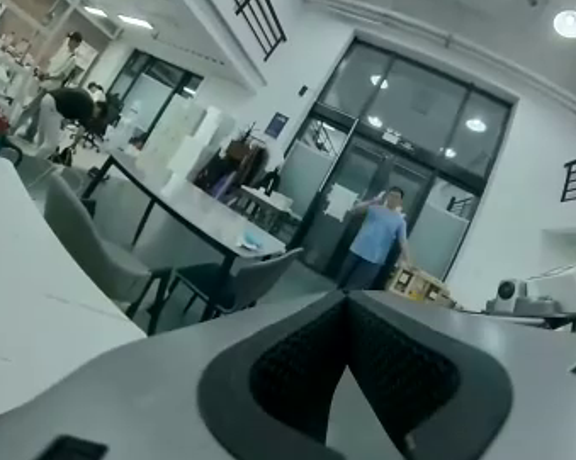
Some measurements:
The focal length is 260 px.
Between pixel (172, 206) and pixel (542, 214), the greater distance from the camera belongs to pixel (542, 214).
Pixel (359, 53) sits 416 centimetres from the camera.
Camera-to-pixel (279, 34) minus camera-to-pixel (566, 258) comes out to 123 centimetres.
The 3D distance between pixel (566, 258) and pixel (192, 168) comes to 653 centimetres.
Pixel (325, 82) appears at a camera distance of 417 centimetres.
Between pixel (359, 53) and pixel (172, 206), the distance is 485 centimetres.
